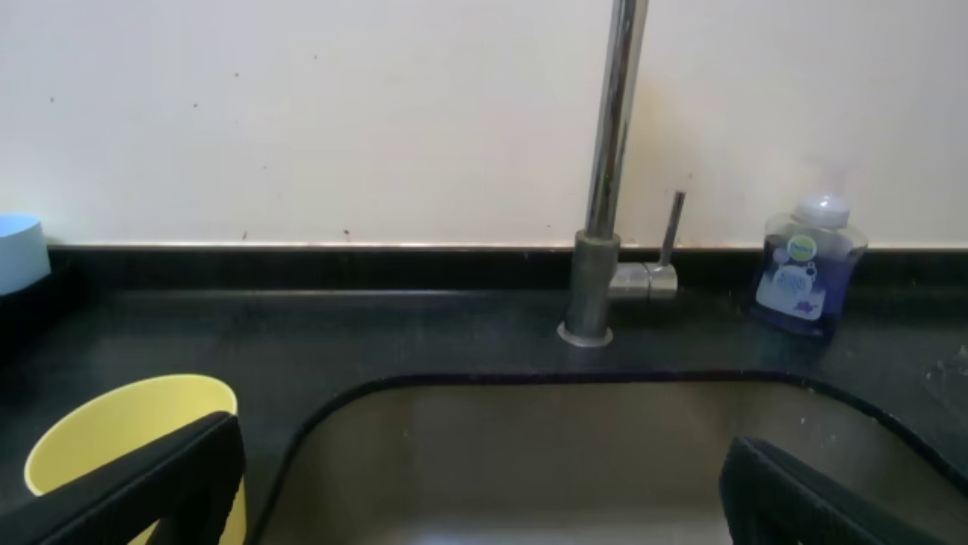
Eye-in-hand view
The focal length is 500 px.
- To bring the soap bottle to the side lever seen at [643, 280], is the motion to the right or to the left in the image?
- left
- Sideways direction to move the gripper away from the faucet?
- left
